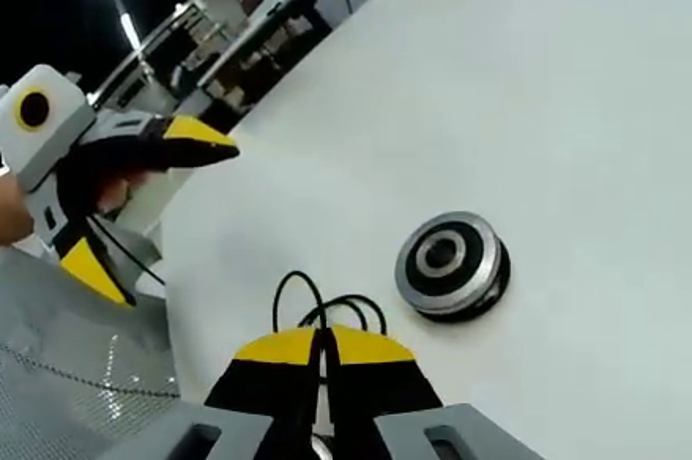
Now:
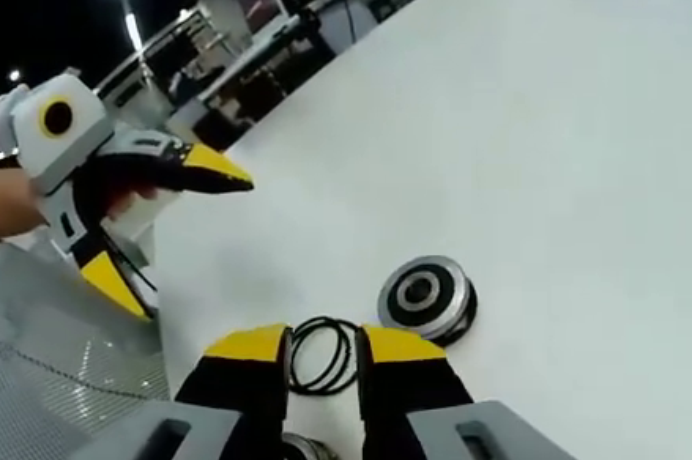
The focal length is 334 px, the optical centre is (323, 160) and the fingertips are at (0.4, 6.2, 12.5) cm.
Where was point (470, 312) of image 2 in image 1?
[502, 277]
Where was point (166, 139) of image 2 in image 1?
[147, 117]
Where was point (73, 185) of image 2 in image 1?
[56, 177]
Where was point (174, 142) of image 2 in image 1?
[154, 118]
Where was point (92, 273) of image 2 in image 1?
[71, 263]
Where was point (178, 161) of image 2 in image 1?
[159, 136]
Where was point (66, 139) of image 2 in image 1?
[45, 131]
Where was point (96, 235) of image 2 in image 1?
[81, 226]
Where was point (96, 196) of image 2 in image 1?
[85, 188]
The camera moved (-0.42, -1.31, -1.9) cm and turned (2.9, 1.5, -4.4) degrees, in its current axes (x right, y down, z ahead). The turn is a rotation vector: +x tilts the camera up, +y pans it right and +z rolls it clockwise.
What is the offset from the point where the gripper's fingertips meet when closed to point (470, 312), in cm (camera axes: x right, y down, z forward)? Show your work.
In image 1: (502, 277)
Lens distortion: significant, but it mostly cancels in the depth
Corrected for the turn = (502, 277) rotated by (-2.9, -1.5, 4.4) degrees = (484, 308)
Parallax in x = 484 − 470 = 14 px
Pixels from centre = 484 − 323 = 161 px
Depth = (focal length × move right − pixels from centre × move ahead) / parallax = (334 × (-0.42) − 161 × (-1.9)) / 14 = (-140.28 − (-305.9)) / 14 = 165.62 / 14 = 11.8 cm
Right of the camera ≈ 6.0 cm
Down from the camera ≈ 6.3 cm
Offset = (right, down, depth) − fingertips = (6.0, 6.3, 11.8) − (0.4, 6.2, 12.5) = (5.6, 0.1, -0.7) cm
If I closed now, would that point be between the fingertips? no
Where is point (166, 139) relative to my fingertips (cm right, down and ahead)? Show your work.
In image 1: (147, 117)
Lens distortion: too large to triangulate
Depth ≈ 21.0 cm
Right of the camera ≈ -10.8 cm
Down from the camera ≈ -1.4 cm
Offset = (right, down, depth) − fingertips = (-10.8, -1.4, 21.0) − (0.4, 6.2, 12.5) = (-11.2, -7.6, 8.5) cm
If I closed now, would that point be between the fingertips? no
